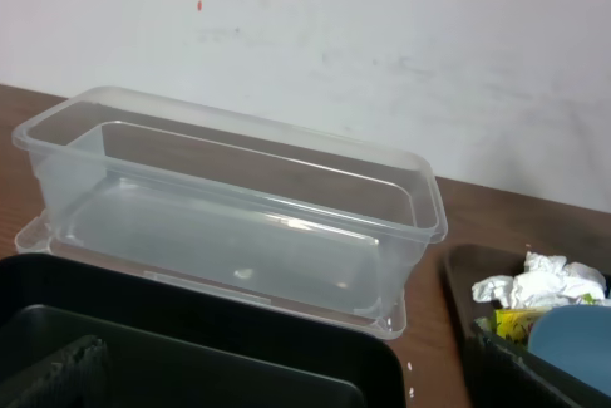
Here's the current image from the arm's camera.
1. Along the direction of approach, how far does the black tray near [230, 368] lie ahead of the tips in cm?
13.1 cm or so.
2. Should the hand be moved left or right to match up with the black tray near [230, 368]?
Looks like left.
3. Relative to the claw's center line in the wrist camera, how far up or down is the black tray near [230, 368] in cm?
14.5 cm down in the tool frame.
